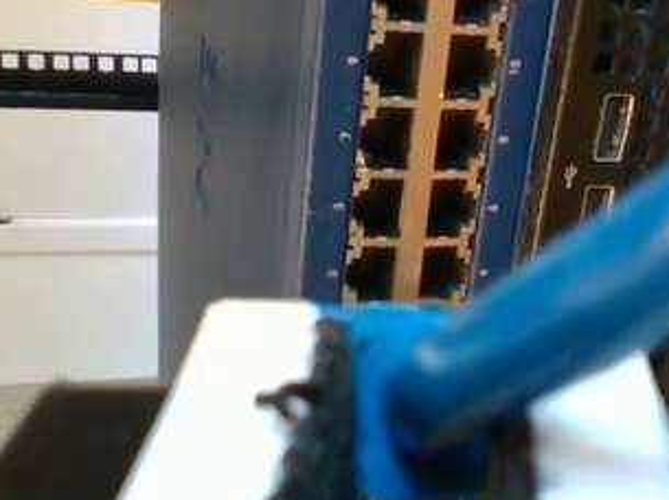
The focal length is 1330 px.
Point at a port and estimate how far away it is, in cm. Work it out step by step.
Position in the image: (617, 112)
Endpoints: (606, 161), (621, 92)
Apparent size = √((621 - 606)² + (161 - 92)²) = 71 px
Real size ≈ 1.4 cm
Distance from the camera = focal length · real size / apparent size = 1330 · 1.4 / 71 = 26.2 cm
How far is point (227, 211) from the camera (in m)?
0.344
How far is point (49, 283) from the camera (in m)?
3.271
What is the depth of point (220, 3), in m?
0.340
